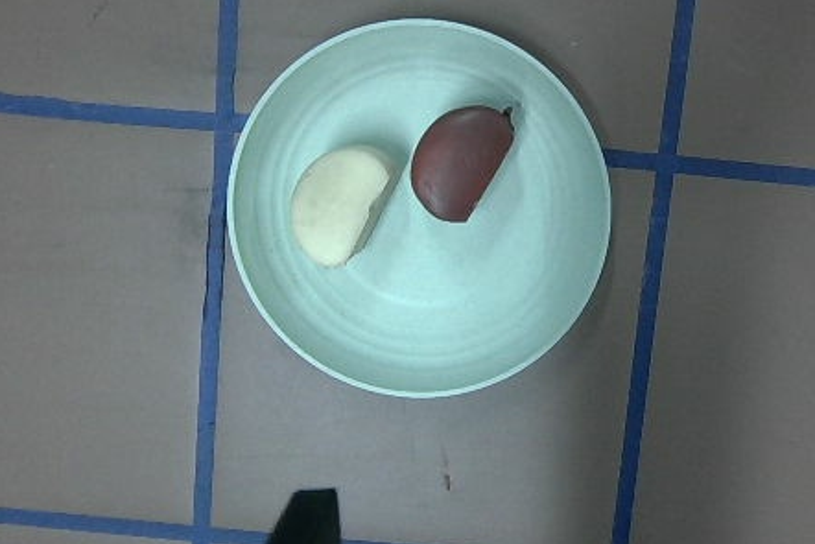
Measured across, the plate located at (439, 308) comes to 7.8 in.
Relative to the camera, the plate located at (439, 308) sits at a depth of 18.7 in.
